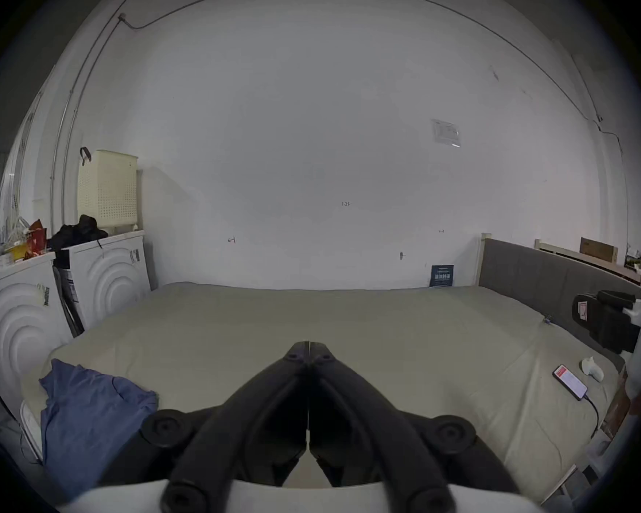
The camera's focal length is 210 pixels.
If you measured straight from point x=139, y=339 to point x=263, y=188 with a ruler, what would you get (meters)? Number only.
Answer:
0.921
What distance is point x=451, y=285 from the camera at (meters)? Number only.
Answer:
1.190
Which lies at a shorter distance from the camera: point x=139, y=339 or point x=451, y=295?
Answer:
point x=139, y=339
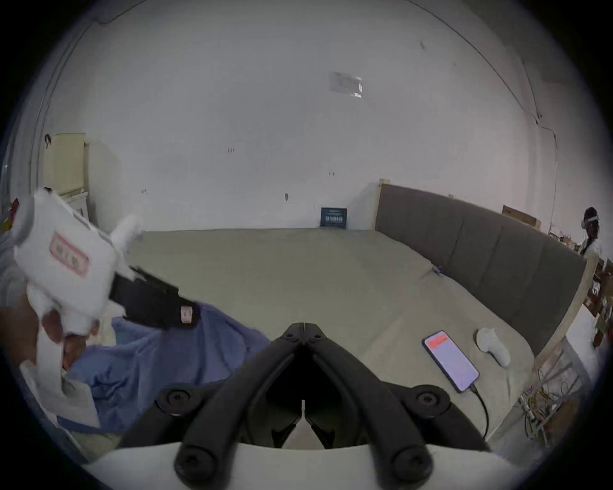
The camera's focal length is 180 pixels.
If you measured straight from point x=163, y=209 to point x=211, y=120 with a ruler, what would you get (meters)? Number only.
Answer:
0.629
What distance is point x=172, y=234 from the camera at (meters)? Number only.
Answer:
0.874
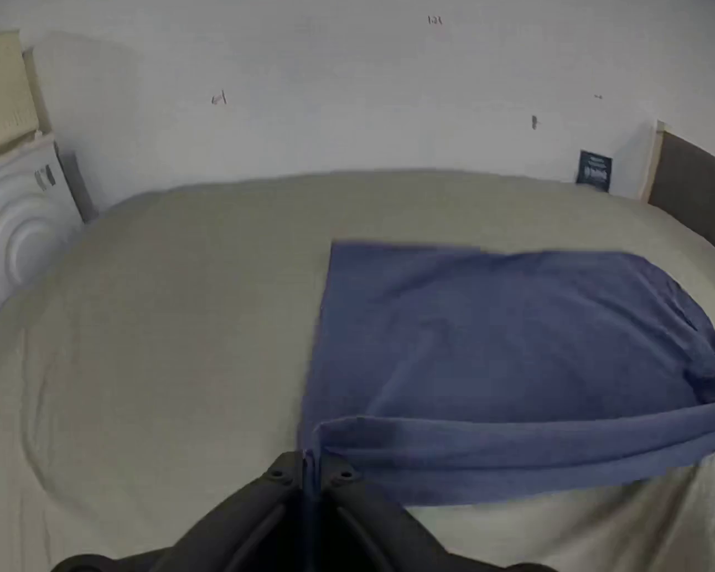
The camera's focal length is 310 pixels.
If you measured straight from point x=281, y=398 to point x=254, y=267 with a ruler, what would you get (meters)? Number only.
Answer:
0.243
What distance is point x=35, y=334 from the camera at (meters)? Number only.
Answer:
0.334
